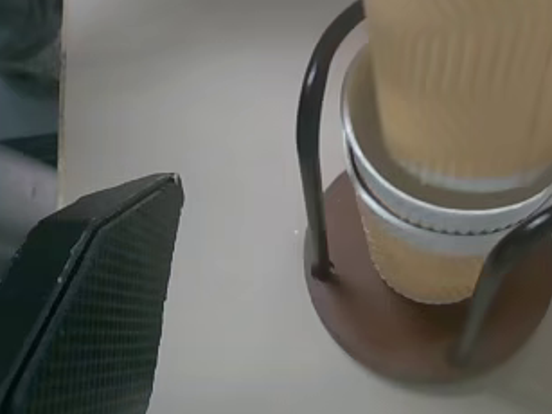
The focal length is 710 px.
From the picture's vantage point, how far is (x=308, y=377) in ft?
0.95

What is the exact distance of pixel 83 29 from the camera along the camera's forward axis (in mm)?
372

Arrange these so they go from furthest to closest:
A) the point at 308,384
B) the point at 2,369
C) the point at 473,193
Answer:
the point at 308,384 > the point at 473,193 > the point at 2,369

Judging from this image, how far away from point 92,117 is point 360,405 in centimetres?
18.3

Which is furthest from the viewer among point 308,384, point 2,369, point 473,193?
point 308,384

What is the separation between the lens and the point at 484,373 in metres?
0.28

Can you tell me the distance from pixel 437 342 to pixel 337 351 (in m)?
0.04

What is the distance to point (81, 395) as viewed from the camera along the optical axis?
2.82 inches

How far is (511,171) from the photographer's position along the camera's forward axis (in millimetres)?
181

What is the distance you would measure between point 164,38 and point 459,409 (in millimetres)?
228

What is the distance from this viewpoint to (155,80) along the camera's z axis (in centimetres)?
35.8

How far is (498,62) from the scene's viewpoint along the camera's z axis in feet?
0.50

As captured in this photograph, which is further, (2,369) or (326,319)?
(326,319)

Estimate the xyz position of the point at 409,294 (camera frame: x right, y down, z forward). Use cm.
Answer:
(5.3, 3.4, 28.4)

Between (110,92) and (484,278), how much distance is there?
0.21 meters

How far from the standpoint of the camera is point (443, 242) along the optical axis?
20.5 centimetres

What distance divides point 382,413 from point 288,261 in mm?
73

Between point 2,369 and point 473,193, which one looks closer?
point 2,369

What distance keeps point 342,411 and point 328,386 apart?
1.1 cm

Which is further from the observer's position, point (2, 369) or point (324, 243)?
point (324, 243)

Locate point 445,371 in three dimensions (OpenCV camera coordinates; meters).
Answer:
(0.067, 0.065, 0.283)

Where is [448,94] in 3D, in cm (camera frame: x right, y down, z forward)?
(4.1, -2.7, 16.4)

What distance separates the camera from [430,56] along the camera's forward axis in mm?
158
